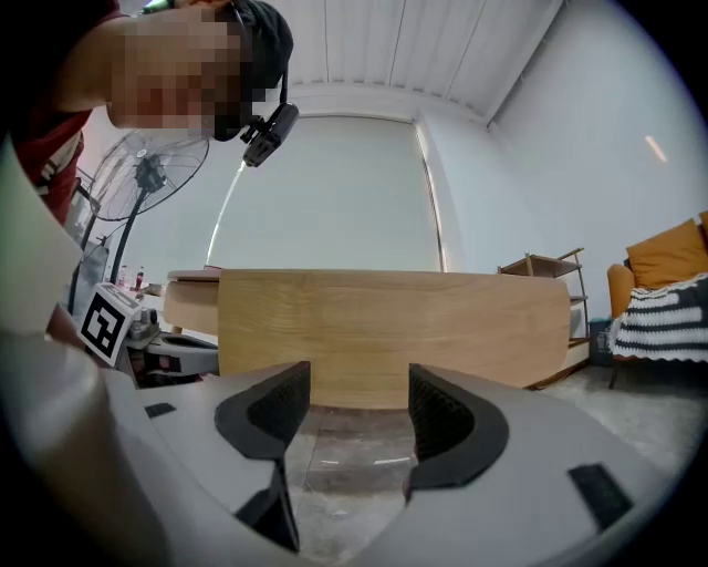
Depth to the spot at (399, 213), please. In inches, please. about 47 in
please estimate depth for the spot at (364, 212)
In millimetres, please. about 1167 mm
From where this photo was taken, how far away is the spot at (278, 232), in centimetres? about 108 cm
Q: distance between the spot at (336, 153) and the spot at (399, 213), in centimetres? about 83 cm
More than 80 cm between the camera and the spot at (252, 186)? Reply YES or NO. YES
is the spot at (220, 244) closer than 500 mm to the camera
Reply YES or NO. NO
